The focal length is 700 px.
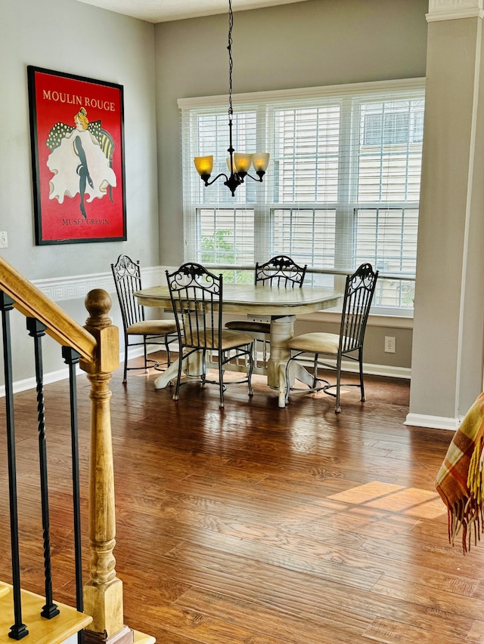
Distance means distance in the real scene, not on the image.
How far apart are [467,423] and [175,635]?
122cm

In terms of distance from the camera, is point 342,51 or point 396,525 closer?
point 396,525

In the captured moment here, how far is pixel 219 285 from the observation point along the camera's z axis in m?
4.73

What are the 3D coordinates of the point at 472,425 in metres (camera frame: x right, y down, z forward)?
(0.59, 0.27, 1.79)

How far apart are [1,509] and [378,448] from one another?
6.93ft

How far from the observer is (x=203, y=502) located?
3.36m

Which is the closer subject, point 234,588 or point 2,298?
point 2,298

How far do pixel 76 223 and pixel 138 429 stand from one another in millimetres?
2134

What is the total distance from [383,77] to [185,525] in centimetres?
405

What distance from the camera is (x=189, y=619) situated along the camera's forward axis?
7.88 feet

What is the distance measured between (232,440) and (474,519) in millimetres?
2494

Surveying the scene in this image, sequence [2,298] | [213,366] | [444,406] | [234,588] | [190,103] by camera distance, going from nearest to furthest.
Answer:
[2,298], [234,588], [444,406], [213,366], [190,103]

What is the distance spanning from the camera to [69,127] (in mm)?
5652

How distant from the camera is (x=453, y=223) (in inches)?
171

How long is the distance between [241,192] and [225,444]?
2.92 m

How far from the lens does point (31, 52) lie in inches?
208

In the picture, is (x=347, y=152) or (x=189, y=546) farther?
(x=347, y=152)

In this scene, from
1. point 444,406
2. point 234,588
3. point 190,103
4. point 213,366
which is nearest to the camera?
point 234,588

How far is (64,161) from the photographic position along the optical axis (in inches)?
222

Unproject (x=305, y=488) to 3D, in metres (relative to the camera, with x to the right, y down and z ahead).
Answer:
(0.32, 0.84, 3.52)

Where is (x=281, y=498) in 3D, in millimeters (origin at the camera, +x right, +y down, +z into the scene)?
(193, 861, 3402)

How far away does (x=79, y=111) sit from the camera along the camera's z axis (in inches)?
226

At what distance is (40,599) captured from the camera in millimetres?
2014
